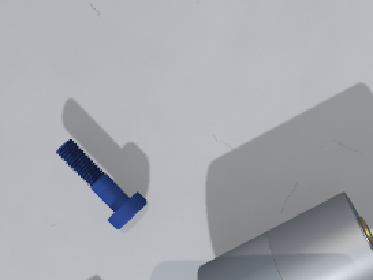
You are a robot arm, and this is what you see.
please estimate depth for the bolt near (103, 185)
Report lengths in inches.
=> In this image, the depth of the bolt near (103, 185) is roughly 8.6 in.
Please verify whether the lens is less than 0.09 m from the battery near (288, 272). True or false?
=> False
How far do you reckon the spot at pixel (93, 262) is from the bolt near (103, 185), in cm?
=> The real-world distance between the spot at pixel (93, 262) and the bolt near (103, 185) is approximately 3.7 cm.
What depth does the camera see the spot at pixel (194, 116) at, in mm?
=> From the lens, the spot at pixel (194, 116) is about 218 mm away.
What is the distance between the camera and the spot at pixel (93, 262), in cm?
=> Relative to the camera, the spot at pixel (93, 262) sits at a depth of 23.5 cm.
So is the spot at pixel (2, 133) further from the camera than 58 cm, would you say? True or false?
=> False
